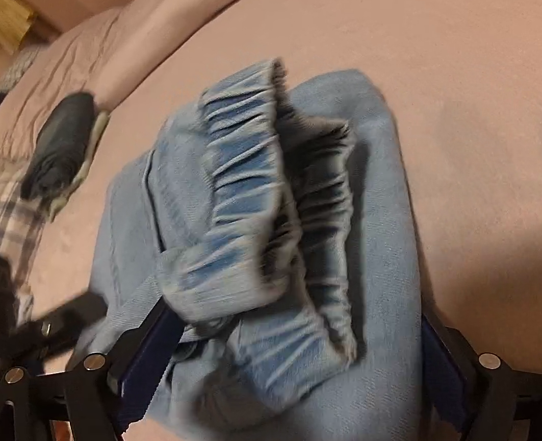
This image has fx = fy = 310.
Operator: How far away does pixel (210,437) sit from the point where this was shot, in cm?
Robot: 10.8 centimeters
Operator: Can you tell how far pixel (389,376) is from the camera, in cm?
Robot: 8.4 centimeters
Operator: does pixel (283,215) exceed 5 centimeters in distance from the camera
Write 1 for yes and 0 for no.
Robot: 1
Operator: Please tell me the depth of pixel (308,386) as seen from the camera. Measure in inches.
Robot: 3.7 inches
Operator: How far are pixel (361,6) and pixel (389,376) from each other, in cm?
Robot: 23.3 centimeters
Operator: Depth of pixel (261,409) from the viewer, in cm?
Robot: 9.8 centimeters
